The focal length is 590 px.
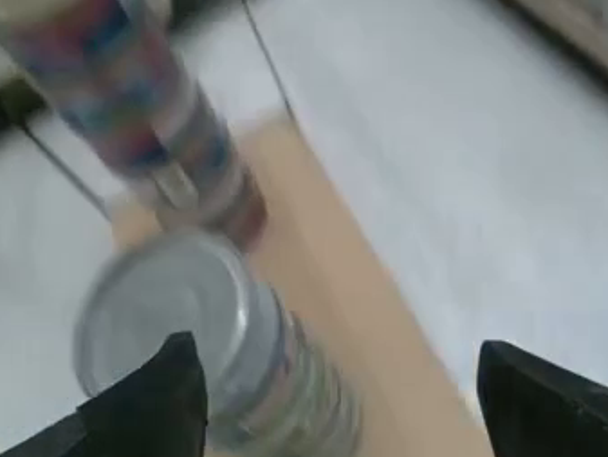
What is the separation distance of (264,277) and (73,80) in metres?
0.207

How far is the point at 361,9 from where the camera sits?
0.652 m

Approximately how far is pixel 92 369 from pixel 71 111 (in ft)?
0.582

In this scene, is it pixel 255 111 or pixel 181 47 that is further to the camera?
pixel 181 47

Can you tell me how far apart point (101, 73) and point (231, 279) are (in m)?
0.158

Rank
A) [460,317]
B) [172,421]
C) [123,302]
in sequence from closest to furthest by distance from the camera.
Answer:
[172,421] < [123,302] < [460,317]

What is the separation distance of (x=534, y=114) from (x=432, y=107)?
0.091 metres

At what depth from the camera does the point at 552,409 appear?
80mm

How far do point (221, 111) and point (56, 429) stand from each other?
0.591m

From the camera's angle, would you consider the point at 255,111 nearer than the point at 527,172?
No

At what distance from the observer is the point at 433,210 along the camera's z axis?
1.631 feet

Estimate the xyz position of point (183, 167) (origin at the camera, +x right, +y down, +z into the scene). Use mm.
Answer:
(-80, -40, 390)

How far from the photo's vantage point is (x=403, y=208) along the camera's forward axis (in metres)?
0.507

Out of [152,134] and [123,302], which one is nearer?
[123,302]

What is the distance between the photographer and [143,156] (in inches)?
14.65

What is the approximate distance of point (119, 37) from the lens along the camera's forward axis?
1.028 ft

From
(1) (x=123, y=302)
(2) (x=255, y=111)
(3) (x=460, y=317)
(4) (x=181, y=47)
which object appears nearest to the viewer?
(1) (x=123, y=302)

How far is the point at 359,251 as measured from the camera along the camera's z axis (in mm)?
446

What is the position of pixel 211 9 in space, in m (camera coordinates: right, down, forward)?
(-0.114, -0.268, 0.732)

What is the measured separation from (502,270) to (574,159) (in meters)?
0.115

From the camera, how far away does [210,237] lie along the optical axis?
9.76 inches

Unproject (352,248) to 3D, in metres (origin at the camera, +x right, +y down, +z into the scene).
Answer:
(0.037, 0.016, 0.450)

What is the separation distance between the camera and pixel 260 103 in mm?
625
